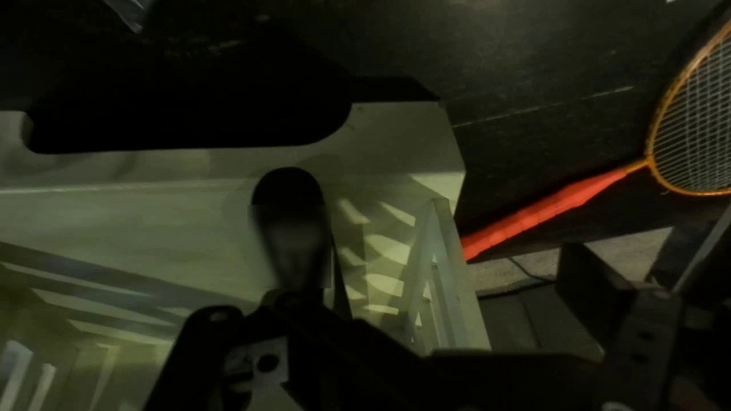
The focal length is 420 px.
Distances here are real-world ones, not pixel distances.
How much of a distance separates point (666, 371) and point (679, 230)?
1.397 metres

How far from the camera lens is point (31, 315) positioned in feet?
1.306

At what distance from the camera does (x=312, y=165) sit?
0.998 feet

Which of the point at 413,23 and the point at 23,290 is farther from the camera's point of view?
the point at 23,290

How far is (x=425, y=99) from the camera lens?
13.94 inches

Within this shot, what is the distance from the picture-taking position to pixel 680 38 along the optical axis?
0.326 meters

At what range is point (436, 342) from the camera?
1.176 ft

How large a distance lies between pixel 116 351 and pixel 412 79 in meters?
0.436

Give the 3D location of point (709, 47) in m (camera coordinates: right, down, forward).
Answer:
(0.268, -0.127, 0.329)

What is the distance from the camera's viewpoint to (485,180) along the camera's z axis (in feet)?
1.425

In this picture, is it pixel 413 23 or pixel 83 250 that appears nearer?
pixel 413 23

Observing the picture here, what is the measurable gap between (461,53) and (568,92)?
0.353ft

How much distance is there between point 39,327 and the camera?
0.409 meters

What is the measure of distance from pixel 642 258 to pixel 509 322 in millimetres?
473

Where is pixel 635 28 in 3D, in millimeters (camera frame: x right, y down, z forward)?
(204, -138, 319)

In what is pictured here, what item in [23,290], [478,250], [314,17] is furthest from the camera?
[478,250]

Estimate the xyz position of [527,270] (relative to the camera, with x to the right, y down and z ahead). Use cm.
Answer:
(50.4, 19.7, 132.1)

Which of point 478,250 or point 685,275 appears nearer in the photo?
point 478,250

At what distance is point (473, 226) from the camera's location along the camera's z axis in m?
0.491

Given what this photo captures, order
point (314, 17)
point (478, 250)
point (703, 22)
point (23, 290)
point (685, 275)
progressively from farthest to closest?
1. point (685, 275)
2. point (478, 250)
3. point (23, 290)
4. point (703, 22)
5. point (314, 17)

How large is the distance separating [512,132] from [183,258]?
1.031 feet

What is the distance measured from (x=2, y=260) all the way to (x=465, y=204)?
16.65 inches

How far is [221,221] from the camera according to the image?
324mm
